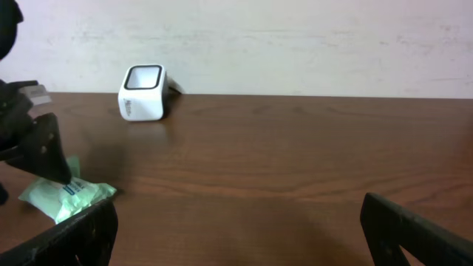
jaw tips to the white barcode scanner forward along the gripper's pointing direction: 384 mm
the white barcode scanner sideways correction: Left 180 mm
fingers to the green packet forward along the gripper's pointing direction: 155 mm
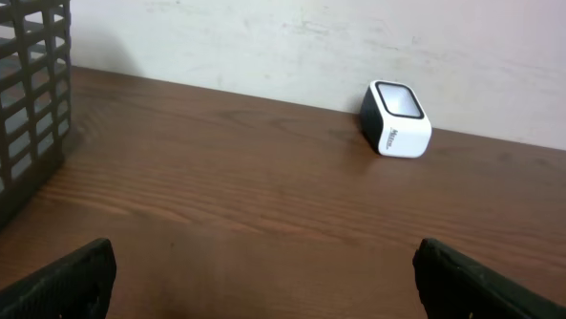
jaw tips to the dark basket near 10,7 forward along the gripper's pointing direction: 154 mm
the dark basket sideways correction: Left 168 mm
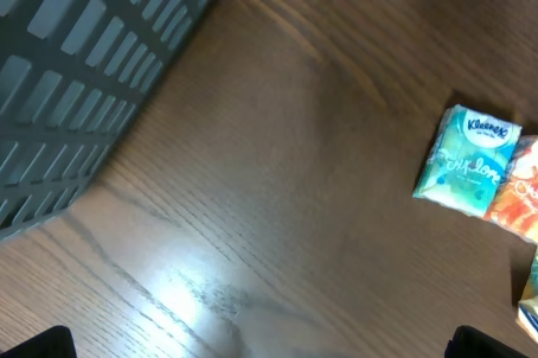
jaw tips to the teal packet near 476,138 forward along the gripper's pointing direction: 209 mm
the teal packet near 476,138 sideways correction: Right 163 mm
